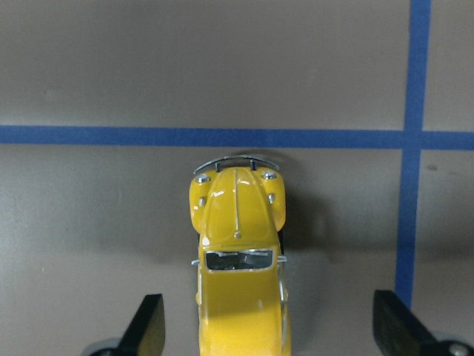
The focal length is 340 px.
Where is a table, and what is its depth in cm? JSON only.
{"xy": [89, 222], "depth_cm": 19.3}
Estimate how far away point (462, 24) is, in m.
0.18
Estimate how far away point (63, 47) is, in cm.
18.3
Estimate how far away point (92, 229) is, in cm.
19.3
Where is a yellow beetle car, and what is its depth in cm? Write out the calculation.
Pixel: (241, 274)
Edge pixels: (197, 258), (284, 254)
Apparent size = sqrt((284 - 197)^2 + (258 - 254)^2) = 87 px
True size: about 4.1 cm
Depth = focal length * true size / apparent size = 340 * 4.1 / 87 = 16.0 cm
